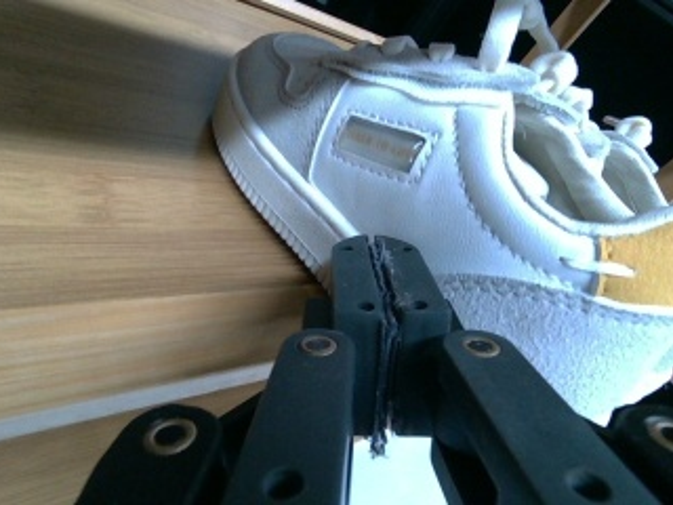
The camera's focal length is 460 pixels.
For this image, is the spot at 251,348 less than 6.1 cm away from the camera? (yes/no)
no
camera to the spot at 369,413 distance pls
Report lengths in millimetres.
roughly 82 mm
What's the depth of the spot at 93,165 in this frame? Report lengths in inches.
roughly 4.7 in
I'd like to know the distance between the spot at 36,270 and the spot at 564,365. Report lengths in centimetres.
roughly 11.5 cm
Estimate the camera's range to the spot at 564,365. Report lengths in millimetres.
roughly 102 mm
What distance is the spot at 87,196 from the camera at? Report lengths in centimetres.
roughly 11.3 cm
